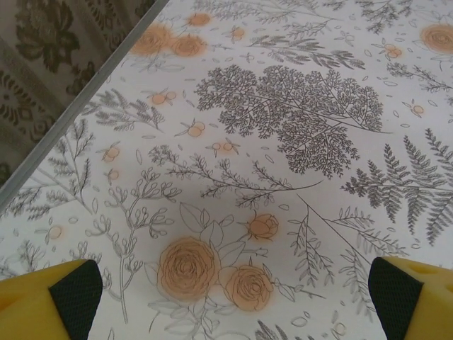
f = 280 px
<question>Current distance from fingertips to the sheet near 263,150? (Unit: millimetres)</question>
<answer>Roughly 132 mm.</answer>
